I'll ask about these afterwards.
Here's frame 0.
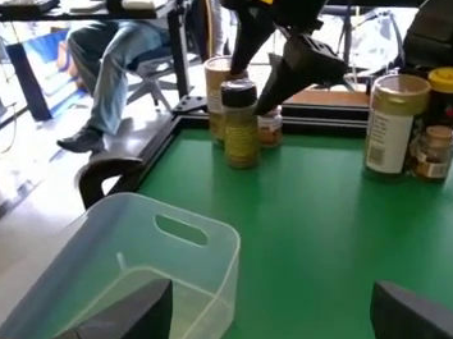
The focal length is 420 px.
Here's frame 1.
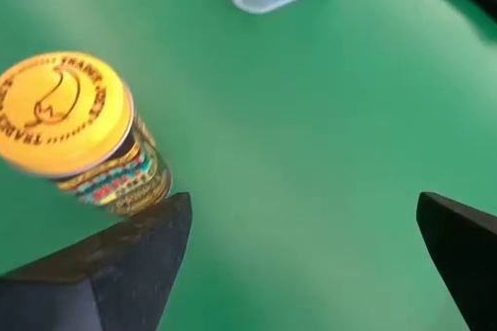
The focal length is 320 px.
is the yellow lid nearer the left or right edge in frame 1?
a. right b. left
b

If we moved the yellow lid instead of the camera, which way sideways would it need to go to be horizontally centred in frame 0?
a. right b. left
b

